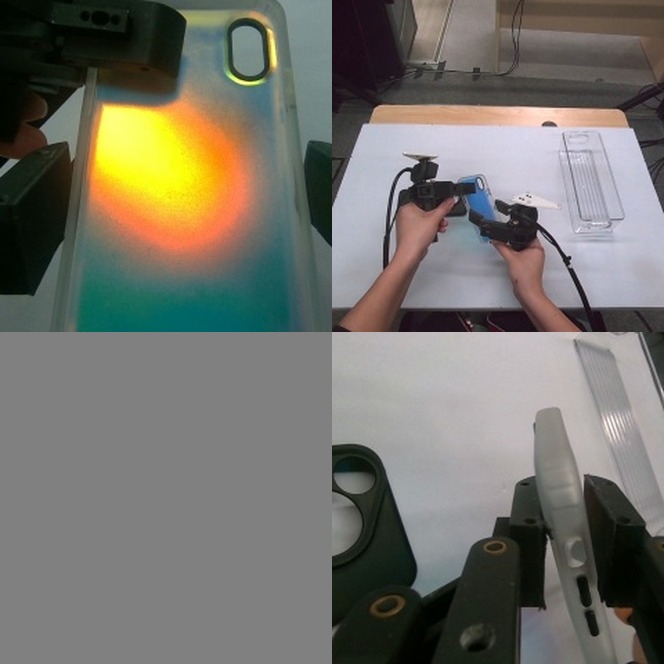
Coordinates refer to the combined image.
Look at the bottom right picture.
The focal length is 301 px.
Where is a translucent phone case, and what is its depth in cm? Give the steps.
Location: (558, 479)
Opposite edges: (550, 541), (590, 534)
Size in the image = sqrt((590 - 550)^2 + (541 - 534)^2) = 41 px
True size: about 1.2 cm
Depth = focal length * true size / size in the image = 301 * 1.2 / 41 = 8.8 cm
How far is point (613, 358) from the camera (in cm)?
40.5
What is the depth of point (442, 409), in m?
0.199
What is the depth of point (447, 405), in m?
0.202
